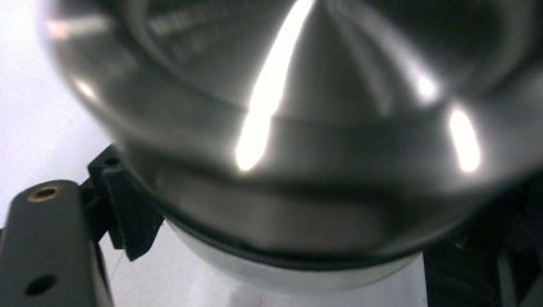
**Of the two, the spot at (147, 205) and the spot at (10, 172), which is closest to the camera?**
the spot at (147, 205)

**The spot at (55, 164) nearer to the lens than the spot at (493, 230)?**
no

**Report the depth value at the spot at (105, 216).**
roughly 7.6 centimeters

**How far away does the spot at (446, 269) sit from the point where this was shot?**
roughly 19.0 centimeters

